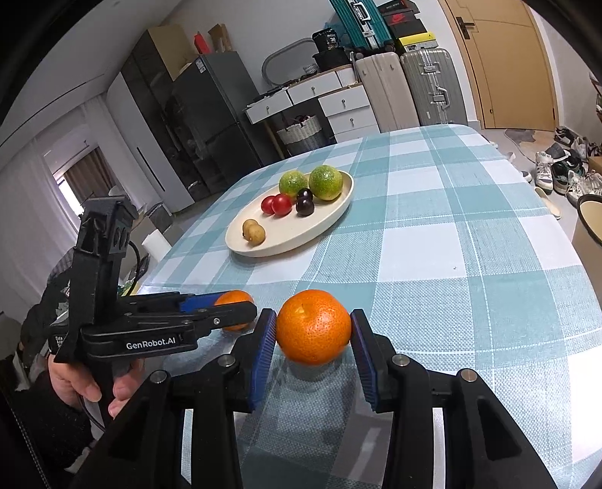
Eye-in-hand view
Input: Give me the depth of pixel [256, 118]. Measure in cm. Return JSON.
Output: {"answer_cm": 189}
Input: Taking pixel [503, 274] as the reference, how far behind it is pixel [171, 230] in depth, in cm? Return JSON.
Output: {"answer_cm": 165}
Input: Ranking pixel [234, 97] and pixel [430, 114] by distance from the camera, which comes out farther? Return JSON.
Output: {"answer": "pixel [234, 97]"}
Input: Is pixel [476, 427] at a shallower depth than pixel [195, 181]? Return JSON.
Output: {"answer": true}
